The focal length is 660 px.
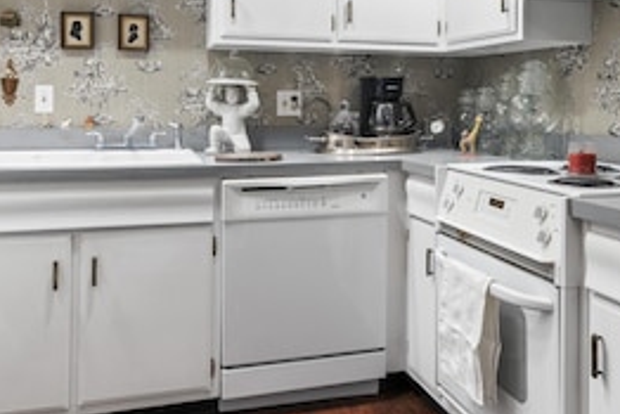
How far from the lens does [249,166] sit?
243 centimetres

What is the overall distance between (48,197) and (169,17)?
1.04 m

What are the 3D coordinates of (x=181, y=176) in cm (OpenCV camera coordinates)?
(-45, -12, 241)

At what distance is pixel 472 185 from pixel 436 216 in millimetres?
281

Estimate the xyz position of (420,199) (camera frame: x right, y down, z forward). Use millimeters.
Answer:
(425, -36, 2509)

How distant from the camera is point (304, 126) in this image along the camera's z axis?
3.10m

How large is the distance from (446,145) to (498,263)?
1450 mm

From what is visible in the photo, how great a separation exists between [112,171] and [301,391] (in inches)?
43.2

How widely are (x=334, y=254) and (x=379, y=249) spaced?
19cm

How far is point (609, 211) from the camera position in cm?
143

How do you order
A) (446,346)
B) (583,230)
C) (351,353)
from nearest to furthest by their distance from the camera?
(583,230) < (446,346) < (351,353)

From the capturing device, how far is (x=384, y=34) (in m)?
2.84

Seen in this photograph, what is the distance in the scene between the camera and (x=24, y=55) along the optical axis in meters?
2.78

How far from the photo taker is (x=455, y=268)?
81.4 inches

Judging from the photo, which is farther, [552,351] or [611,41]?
[611,41]

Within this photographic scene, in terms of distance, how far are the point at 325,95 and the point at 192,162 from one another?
876 mm

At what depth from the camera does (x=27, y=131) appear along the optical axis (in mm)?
2811

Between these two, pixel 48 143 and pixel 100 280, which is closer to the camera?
pixel 100 280

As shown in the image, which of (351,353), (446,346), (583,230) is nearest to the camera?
(583,230)

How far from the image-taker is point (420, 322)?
2.57m

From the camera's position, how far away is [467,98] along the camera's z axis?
3201 mm

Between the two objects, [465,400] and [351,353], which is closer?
[465,400]

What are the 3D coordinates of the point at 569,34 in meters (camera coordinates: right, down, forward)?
(0.97, -0.65, 2.35)
